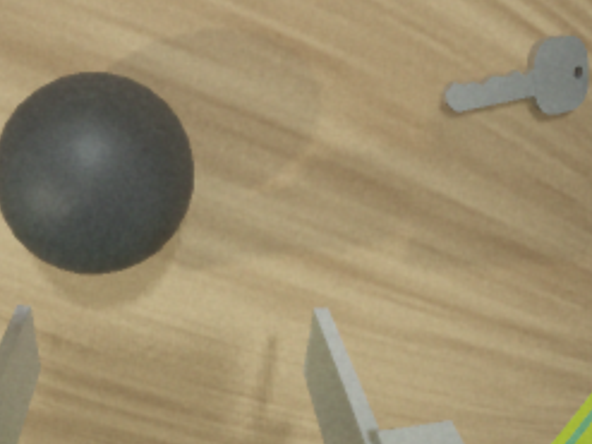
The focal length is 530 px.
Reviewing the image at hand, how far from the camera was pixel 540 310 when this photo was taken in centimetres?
18.0

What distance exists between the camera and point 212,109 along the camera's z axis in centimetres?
12.6

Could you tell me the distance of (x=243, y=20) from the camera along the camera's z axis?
0.12m

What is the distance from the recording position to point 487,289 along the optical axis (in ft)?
0.55

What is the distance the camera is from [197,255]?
0.462 ft

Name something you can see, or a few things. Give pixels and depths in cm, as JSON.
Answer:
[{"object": "ball", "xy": [94, 174], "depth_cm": 8.5}, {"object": "key", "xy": [535, 82], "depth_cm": 13.9}]
